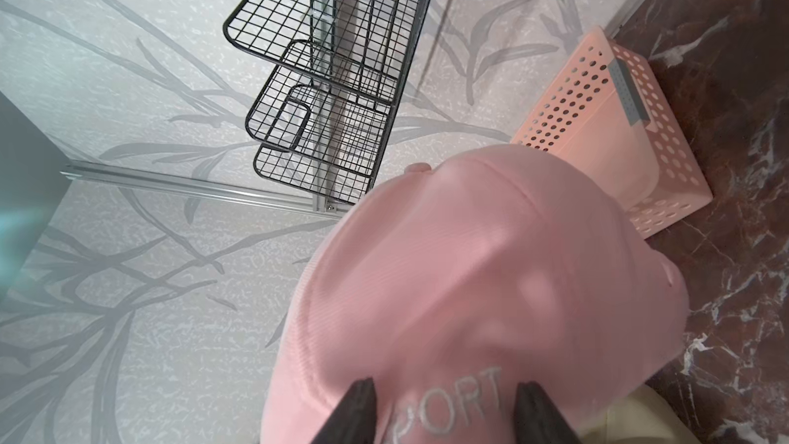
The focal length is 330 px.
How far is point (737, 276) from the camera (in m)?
0.278
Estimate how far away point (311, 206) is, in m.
0.911
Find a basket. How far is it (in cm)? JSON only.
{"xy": [599, 121], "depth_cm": 45.2}
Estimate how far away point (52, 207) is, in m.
0.739
